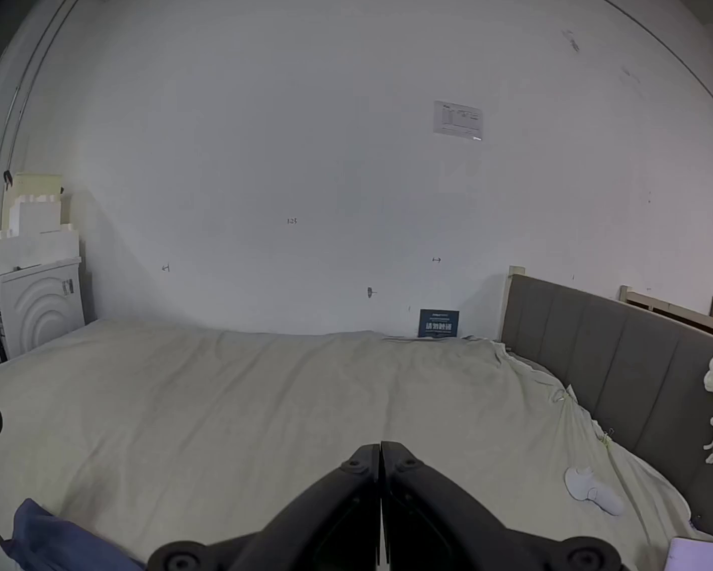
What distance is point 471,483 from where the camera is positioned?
0.36 meters

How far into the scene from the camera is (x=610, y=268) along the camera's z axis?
113.7cm

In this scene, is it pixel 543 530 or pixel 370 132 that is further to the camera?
pixel 370 132

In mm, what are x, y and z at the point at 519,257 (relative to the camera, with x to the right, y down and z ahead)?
(729, -143, 1152)

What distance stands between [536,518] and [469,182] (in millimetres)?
1179

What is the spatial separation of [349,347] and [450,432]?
0.53 meters

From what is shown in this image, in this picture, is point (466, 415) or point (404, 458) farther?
point (466, 415)

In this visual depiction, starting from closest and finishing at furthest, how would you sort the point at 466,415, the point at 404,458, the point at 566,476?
the point at 404,458
the point at 566,476
the point at 466,415

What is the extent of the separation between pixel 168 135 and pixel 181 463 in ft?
4.64

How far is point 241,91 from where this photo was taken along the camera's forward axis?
3.519ft

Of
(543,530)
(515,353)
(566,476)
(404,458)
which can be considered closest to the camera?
(404,458)

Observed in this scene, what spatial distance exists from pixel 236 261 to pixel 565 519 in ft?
4.40

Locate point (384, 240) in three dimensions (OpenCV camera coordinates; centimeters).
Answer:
(11.4, -18.5, 116.1)

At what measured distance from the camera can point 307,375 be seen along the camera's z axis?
0.76 metres

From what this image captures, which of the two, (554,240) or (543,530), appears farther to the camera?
(554,240)

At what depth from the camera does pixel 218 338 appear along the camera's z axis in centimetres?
103.3

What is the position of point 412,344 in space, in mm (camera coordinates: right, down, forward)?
(209, 223, 1045)

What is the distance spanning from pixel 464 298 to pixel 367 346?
1.629 ft

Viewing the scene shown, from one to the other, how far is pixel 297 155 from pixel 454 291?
2.887 ft

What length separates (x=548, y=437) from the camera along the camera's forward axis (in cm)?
44.1

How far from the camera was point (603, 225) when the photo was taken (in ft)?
3.63

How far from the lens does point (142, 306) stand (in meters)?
1.22

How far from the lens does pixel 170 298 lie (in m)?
1.21
